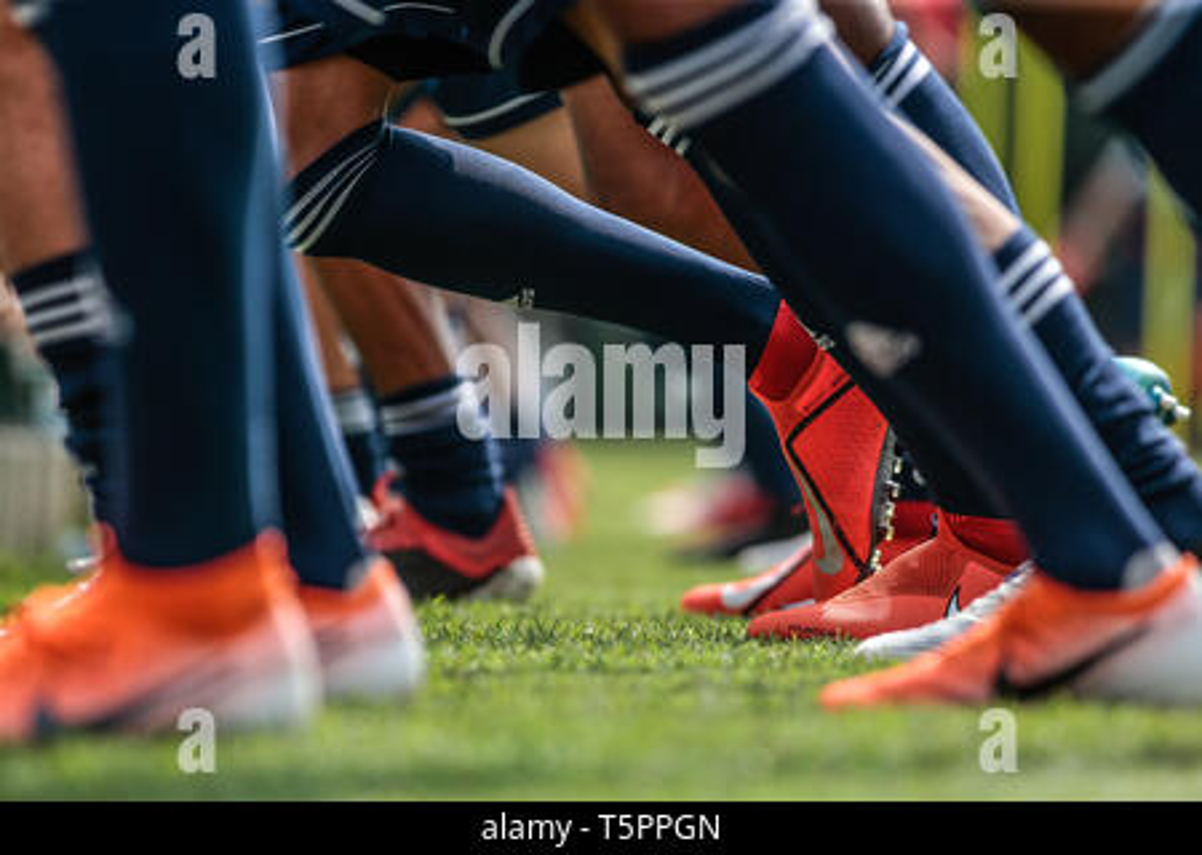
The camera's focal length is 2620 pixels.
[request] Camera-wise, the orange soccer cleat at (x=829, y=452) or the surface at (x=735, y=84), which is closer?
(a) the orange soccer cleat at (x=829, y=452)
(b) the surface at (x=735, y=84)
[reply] b
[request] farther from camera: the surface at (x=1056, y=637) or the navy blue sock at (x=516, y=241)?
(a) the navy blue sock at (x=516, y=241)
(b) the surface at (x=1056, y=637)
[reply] a
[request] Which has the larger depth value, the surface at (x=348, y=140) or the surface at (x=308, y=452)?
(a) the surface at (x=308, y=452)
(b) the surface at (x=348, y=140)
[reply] b
